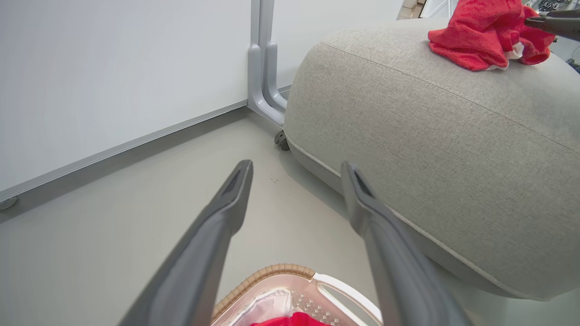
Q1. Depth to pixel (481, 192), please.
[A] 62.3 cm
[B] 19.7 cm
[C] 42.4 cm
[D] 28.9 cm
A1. D

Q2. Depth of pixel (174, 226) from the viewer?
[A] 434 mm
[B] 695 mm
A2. A

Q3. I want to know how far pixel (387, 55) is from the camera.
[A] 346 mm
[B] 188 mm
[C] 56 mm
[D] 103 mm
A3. A

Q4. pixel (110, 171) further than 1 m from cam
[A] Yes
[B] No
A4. B

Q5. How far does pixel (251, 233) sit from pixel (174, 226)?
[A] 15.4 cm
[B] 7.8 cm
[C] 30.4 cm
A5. A

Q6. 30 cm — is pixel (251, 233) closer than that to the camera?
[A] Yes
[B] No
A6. B

